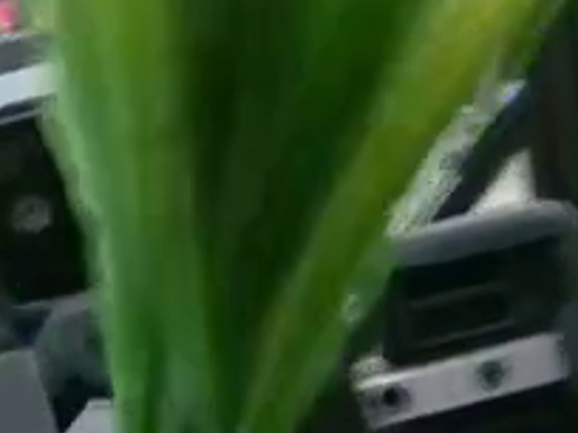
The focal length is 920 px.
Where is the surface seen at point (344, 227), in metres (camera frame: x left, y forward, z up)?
(-0.004, 0.073, -0.001)

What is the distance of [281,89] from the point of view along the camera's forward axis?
0.070 metres

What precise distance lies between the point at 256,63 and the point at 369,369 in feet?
0.443

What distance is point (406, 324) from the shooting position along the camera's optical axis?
0.657 feet

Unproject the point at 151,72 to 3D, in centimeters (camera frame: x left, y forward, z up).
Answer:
(1.0, 6.6, 1.0)

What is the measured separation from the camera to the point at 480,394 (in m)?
0.195

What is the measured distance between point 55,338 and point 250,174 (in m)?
0.135

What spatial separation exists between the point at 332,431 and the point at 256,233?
0.107 m

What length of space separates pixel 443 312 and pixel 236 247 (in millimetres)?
133

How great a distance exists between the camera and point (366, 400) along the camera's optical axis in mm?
190

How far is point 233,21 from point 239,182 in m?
0.012

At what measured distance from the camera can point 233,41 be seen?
0.069 metres

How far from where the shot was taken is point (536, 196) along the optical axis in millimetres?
582

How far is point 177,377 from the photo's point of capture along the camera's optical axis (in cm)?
7.6

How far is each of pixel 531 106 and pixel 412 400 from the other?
1.311 feet

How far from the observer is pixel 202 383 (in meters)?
0.076

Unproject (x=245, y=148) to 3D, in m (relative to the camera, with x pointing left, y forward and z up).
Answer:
(0.004, 0.071, 0.005)

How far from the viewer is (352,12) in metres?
0.068
